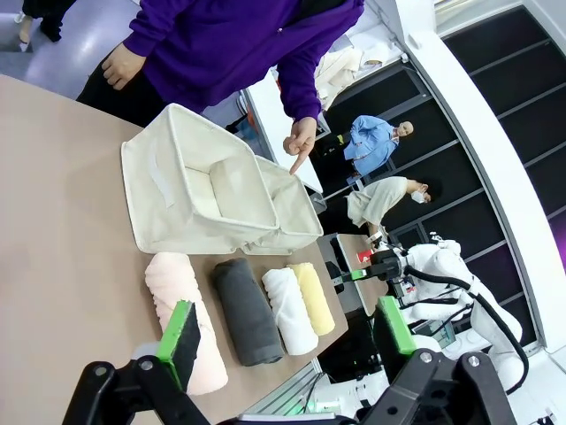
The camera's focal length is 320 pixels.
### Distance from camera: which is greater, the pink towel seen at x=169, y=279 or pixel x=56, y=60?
pixel x=56, y=60

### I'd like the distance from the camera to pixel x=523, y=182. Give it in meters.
3.341 m

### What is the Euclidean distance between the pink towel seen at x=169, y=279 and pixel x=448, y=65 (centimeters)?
481.7 cm

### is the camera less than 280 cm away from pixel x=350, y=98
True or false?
false

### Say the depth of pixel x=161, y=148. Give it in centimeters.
48.6 cm

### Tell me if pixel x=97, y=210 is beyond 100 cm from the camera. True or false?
false

